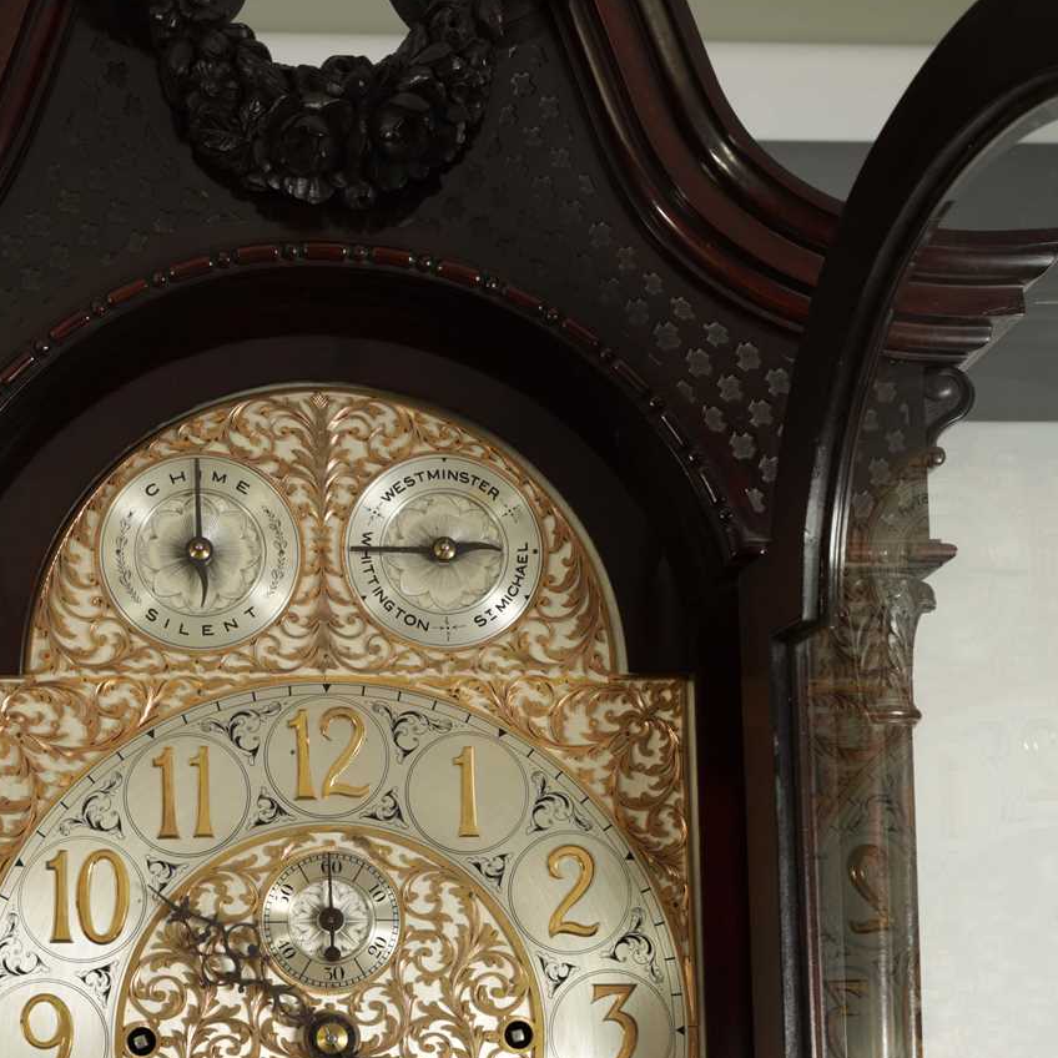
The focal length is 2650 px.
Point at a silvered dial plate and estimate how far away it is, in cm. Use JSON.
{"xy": [203, 560], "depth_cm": 115.2}
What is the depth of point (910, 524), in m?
1.033
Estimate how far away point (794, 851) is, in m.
1.089
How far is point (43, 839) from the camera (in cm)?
114.4
